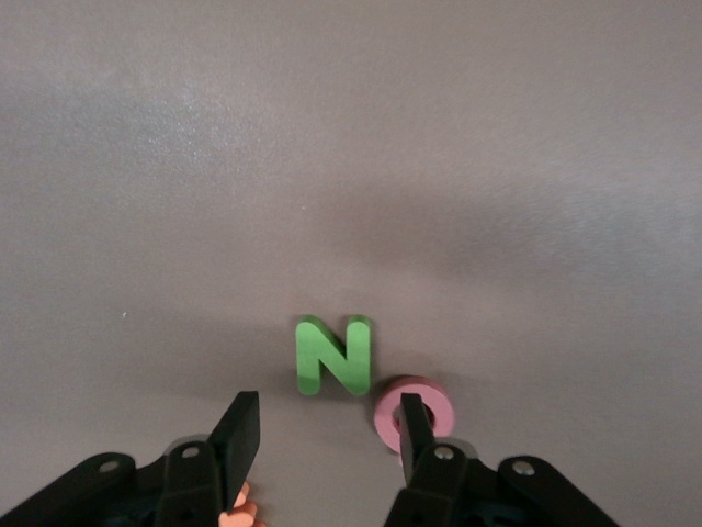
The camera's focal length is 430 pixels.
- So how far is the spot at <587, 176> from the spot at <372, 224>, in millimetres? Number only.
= 85
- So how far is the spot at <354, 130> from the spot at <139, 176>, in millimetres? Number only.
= 87
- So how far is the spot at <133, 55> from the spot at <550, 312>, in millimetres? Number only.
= 191
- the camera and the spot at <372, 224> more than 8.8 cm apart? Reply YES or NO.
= YES
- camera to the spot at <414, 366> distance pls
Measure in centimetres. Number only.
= 18.0
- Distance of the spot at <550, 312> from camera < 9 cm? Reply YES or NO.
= NO
